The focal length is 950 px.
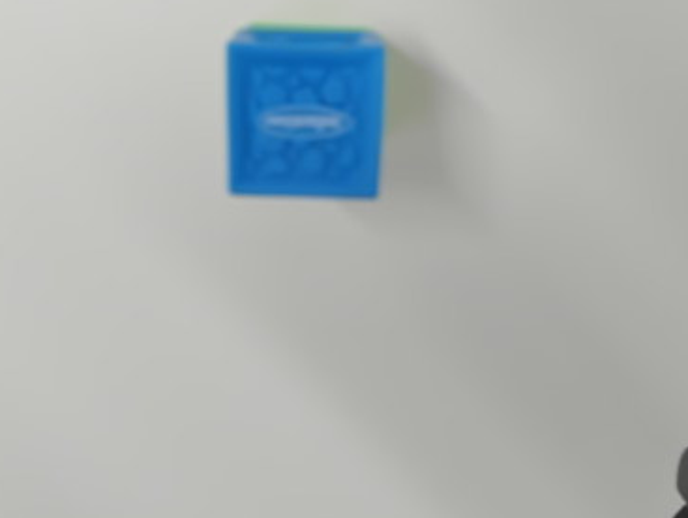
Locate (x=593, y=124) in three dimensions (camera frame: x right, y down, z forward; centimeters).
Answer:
(11.2, -6.0, 42.9)

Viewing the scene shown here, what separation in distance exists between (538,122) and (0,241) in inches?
10.00

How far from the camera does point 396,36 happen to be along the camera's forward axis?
1.359 feet

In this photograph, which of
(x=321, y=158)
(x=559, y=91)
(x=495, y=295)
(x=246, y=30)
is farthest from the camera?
(x=495, y=295)

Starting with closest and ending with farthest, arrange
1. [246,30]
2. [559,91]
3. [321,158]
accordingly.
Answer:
[321,158] < [246,30] < [559,91]

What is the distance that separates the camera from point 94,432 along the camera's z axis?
1.555 feet

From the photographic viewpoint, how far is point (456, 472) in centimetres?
48.6

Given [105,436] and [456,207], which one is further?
[105,436]

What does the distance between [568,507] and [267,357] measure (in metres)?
0.173

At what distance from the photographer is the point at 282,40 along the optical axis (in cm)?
34.2

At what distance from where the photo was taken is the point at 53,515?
1.604 feet

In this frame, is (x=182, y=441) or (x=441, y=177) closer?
(x=441, y=177)

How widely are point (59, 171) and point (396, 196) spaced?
155 mm

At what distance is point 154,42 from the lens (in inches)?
16.24

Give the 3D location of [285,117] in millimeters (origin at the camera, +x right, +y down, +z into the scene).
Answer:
(-20, -49, 325)

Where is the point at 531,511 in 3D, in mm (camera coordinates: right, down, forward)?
(95, 128, 494)

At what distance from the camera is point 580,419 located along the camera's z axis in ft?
1.565

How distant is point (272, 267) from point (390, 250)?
5.6 cm

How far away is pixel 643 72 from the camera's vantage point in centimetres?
42.2

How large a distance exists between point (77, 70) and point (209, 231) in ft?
0.306

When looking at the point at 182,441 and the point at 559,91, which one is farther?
the point at 182,441

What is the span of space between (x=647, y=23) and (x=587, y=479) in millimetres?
226

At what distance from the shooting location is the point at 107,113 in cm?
42.2
